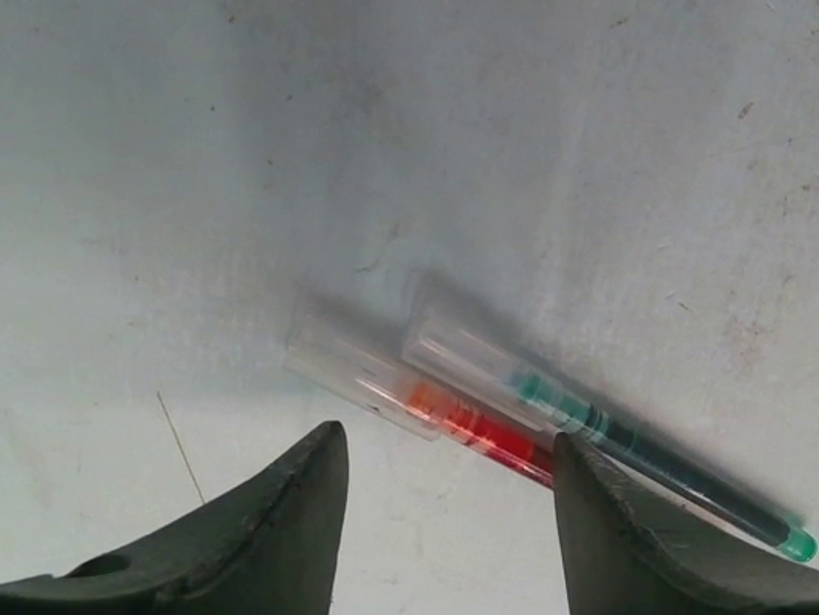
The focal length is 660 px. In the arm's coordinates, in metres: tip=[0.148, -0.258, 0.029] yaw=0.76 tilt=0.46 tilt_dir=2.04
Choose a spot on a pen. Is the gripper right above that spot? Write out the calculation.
Pen: at (374, 380)
Spot straight below the gripper: (436, 415)
Error right in the image ≈ -0.015 m
Error up in the image ≈ 0.007 m
Image right, in the arm's axes = (cos(yaw), sin(yaw)) = (cos(0.76), sin(0.76)) = (0.725, 0.689)
Image up, in the arm's axes = (-sin(yaw), cos(yaw)) = (-0.689, 0.725)
Move = error right × image right + error up × image up = -0.015 × (0.725, 0.689) + 0.007 × (-0.689, 0.725) = (-0.016, -0.005) m
Goal = tip + move = (0.148, -0.258) + (-0.016, -0.005) = (0.132, -0.263) m
Length of the move = √((-0.016)² + (-0.005)²) = 0.017 m
Lined up (within 0.02 m)? 0.017 < 0.02, so yes
